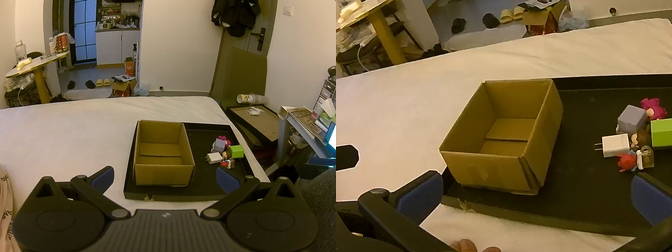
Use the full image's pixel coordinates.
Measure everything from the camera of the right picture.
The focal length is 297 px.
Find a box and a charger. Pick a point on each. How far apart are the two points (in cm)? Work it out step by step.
Box: pixel (504, 135), depth ≈ 60.1 cm
Charger: pixel (617, 146), depth ≈ 48.8 cm
Offset in the image plane ≈ 20.3 cm
Depth offset = 60.1 − 48.8 = 11.3 cm
Straight-line distance = √(offset in the image plane² + depth offset²) = √(20.3² + 11.3²) = 23.2 cm
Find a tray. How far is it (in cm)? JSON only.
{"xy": [567, 206], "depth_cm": 44.6}
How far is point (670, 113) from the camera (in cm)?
53.2
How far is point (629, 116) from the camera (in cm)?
50.3
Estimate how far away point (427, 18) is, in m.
2.166
